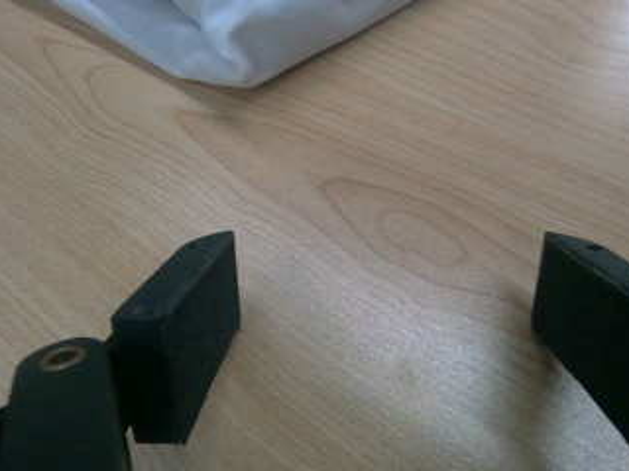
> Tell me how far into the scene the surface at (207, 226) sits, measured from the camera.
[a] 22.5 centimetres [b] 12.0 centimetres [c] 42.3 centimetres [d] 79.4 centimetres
[b] 12.0 centimetres
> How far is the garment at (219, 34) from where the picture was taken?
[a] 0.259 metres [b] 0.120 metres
[b] 0.120 metres
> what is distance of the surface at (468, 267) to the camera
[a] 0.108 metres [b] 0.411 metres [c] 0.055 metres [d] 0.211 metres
[a] 0.108 metres
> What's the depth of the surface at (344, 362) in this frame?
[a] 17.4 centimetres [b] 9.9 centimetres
[b] 9.9 centimetres
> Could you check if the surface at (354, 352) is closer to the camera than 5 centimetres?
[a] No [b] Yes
[a] No
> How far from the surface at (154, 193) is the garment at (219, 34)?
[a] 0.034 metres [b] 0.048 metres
[b] 0.048 metres
